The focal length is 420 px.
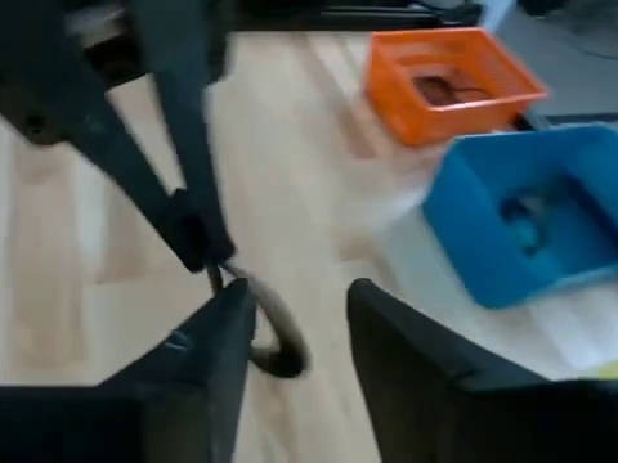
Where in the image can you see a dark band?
(276,328)

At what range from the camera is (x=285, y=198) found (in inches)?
13.32

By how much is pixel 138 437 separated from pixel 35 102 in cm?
9.2

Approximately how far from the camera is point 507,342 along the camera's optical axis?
319 mm

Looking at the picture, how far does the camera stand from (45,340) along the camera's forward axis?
0.756 feet

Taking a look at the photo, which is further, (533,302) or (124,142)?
(533,302)

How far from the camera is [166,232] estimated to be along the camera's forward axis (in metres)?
0.101

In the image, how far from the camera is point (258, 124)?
0.379 meters

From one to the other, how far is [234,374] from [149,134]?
1.008ft

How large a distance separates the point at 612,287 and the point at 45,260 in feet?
1.456

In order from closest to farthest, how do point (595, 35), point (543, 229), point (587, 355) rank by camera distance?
point (587, 355), point (543, 229), point (595, 35)

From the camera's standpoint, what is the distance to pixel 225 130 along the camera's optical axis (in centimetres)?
36.4

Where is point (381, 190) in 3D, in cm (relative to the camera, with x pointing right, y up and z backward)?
(6.2, 3.5, -37.2)

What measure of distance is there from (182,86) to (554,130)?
36.0cm

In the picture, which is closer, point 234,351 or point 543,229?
point 234,351

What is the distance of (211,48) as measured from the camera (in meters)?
0.130

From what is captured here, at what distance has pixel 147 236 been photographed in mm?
286

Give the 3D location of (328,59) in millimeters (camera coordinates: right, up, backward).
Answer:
(21, 190, -465)
